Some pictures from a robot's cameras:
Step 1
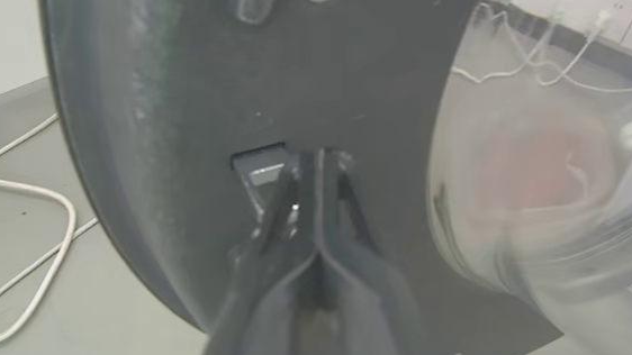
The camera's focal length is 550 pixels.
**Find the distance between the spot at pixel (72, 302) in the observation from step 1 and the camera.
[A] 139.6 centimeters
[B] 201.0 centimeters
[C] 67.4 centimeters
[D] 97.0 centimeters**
[C]

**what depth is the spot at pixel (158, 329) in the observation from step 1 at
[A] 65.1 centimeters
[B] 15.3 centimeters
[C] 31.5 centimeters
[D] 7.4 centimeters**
[A]

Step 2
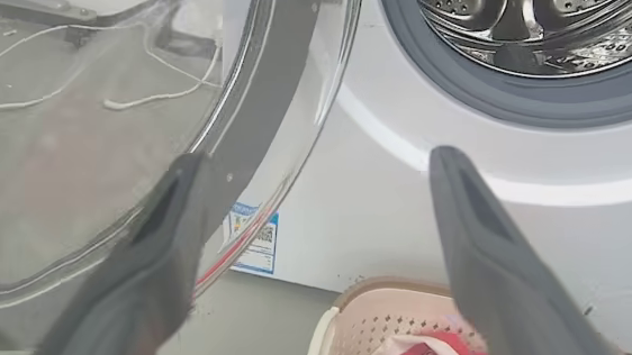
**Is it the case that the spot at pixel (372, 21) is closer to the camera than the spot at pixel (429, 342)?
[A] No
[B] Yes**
[B]

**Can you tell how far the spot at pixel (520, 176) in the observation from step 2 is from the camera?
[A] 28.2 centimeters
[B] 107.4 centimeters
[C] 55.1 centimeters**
[C]

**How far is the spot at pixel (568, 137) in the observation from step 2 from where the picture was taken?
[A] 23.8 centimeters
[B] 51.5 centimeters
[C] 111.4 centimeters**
[B]

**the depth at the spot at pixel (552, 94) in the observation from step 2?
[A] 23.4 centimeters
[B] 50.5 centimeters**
[B]

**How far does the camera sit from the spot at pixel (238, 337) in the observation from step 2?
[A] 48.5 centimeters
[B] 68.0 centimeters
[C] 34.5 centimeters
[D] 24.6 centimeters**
[B]

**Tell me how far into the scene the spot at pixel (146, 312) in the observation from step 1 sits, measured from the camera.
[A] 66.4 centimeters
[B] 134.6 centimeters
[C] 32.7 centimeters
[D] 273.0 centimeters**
[A]

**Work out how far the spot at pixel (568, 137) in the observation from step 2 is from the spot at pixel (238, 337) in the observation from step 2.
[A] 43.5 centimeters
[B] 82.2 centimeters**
[A]

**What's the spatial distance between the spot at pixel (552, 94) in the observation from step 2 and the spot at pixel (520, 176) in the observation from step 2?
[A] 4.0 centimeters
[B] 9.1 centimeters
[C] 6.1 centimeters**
[B]

